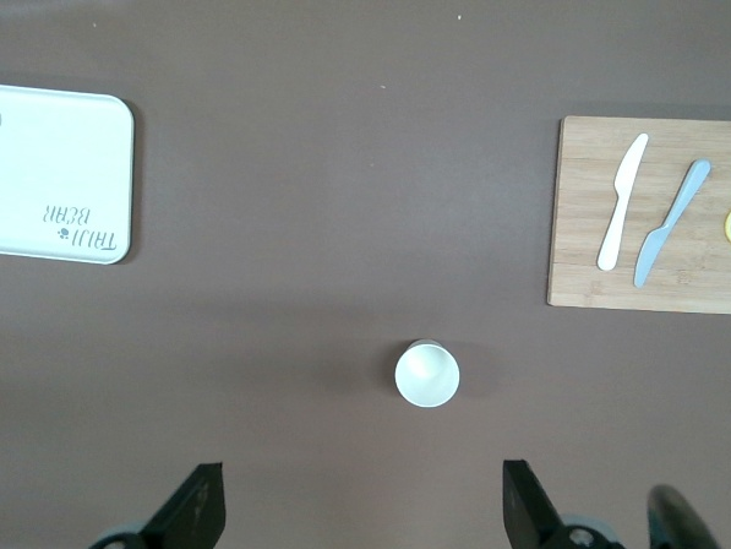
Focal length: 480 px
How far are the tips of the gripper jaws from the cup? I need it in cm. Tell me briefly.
roughly 40.6 cm
